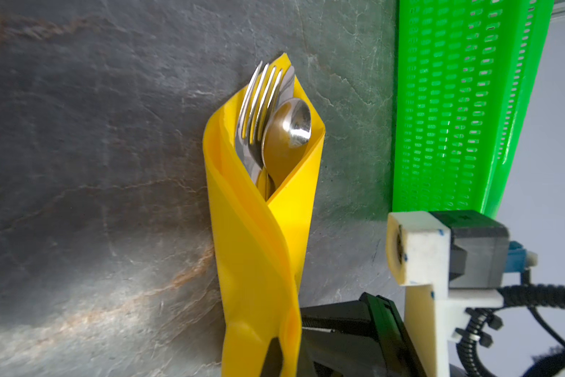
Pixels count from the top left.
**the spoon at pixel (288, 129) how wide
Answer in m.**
0.027m, roughly.

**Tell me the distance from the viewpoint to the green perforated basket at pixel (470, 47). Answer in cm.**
Maybe 19.4cm.

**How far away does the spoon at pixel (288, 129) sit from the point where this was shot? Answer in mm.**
Approximately 143mm.

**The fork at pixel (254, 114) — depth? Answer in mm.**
The fork at pixel (254, 114) sits about 143mm away.

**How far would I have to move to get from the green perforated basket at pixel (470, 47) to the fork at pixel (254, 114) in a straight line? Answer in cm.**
Approximately 18.9cm.

